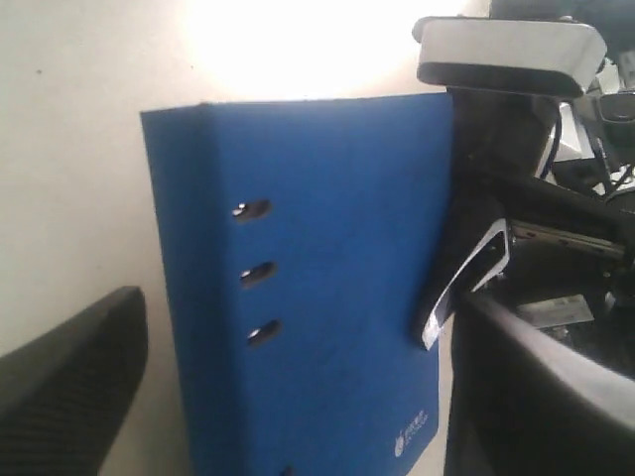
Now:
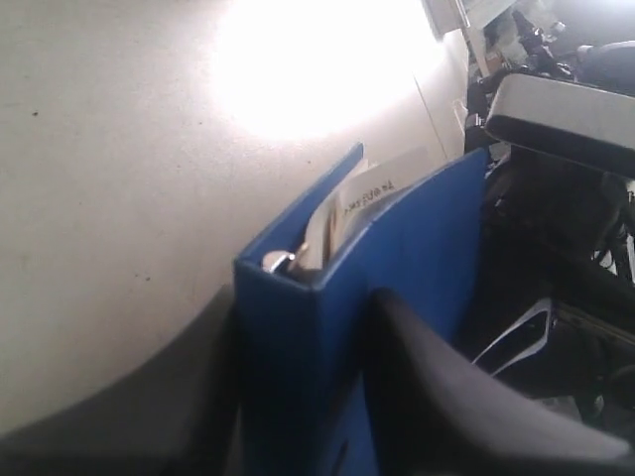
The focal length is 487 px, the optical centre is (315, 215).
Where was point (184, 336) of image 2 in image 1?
on the gripper
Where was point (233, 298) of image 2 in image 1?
on the gripper
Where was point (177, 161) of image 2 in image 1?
hidden
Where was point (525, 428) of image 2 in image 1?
on the gripper
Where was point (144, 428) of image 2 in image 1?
on the gripper
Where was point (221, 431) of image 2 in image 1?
on the gripper
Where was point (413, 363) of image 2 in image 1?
on the gripper
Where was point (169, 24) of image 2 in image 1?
out of view
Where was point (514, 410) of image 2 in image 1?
on the gripper
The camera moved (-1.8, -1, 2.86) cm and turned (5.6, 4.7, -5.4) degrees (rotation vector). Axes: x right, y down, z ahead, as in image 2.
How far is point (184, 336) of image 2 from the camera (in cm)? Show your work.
In image 1: it moves with the camera, so can't triangulate
Depth ≈ 9.1 cm
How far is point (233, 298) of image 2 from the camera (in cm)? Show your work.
In image 1: it moves with the camera, so can't triangulate
Depth ≈ 10.8 cm
